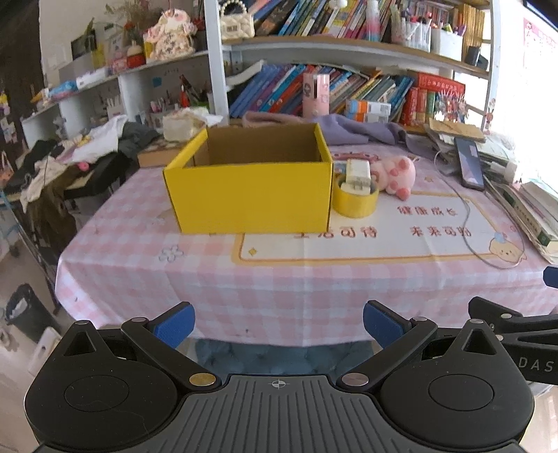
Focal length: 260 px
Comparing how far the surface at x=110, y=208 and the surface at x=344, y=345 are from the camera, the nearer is the surface at x=110, y=208.
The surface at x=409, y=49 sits 54.7 cm from the camera.
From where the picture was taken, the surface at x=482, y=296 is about 32.9 cm away.
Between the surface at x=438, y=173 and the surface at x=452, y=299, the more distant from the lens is the surface at x=438, y=173.
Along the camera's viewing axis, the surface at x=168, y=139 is 63.5 cm out.
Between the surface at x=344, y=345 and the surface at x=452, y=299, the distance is 65.9 cm.
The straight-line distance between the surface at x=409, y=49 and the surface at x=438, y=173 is 40.0 cm.
